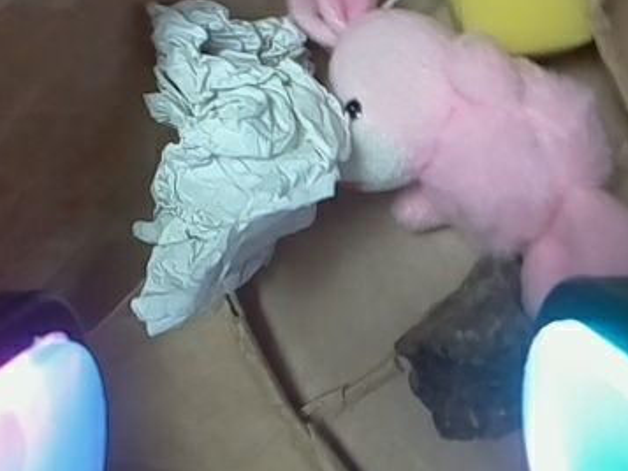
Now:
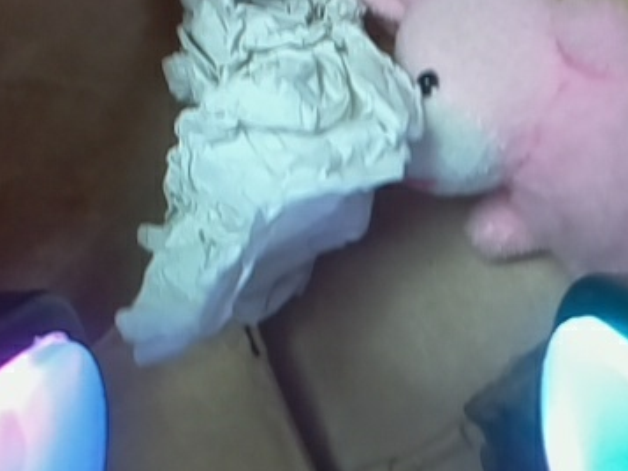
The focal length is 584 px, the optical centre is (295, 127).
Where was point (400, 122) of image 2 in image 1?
[331, 151]
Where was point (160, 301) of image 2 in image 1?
[162, 287]
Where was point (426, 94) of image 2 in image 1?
[353, 117]
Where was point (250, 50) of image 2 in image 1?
[215, 89]
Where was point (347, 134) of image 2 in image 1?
[293, 163]
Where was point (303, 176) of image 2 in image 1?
[262, 199]
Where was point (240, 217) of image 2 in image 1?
[217, 219]
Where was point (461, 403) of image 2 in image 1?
[393, 341]
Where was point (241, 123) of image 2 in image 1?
[214, 154]
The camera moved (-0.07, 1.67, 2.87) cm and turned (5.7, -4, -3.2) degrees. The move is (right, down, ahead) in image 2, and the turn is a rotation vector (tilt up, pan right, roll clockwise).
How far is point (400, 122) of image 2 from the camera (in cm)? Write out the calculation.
Match in image 1: (331, 151)
Lens distortion: small
With the camera's turn undone = (331, 151) rotated by (-5.7, 4, 3.2) degrees = (370, 213)
Shift in y = 213 - 122 = 91 px
Pixels from centre = 213 - 127 = 86 px
Depth = (focal length * move down - pixels from centre * move ahead) / shift = (584 * 1.67 - 86 * 2.87) / 91 = (975.28 - 246.82) / 91 = 728.46 / 91 = 8.0 cm
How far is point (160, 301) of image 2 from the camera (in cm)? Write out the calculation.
Match in image 1: (162, 287)
Lens distortion: small
With the camera's turn undone = (162, 287) rotated by (-5.7, 4, 3.2) degrees = (190, 342)
Shift in y = 342 - 301 = 41 px
Pixels from centre = 342 - 127 = 215 px
Depth = (focal length * move down - pixels from centre * move ahead) / shift = (584 * 1.67 - 215 * 2.87) / 41 = (975.28 - 617.05) / 41 = 358.23 / 41 = 8.7 cm
